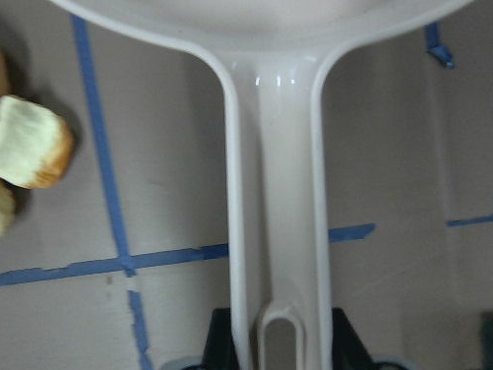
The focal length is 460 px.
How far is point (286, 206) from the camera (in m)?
0.153
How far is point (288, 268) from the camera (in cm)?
15.0
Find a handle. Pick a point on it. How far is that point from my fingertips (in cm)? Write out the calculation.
Where the fingertips would meet: pixel (277, 338), depth ≈ 16.0 cm
Handle: pixel (277, 200), depth ≈ 15.4 cm
Forward = object depth − fingertip depth = 15.4 − 16.0 = -0.6 cm
Right of the fingertips ≈ -0.1 cm
Down from the fingertips ≈ -4.9 cm
Straight-line distance = √(forward² + right² + down²) = √((-0.6)² + (-0.1)² + (-4.9)²) = 4.9 cm
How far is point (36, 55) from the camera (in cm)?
32.3
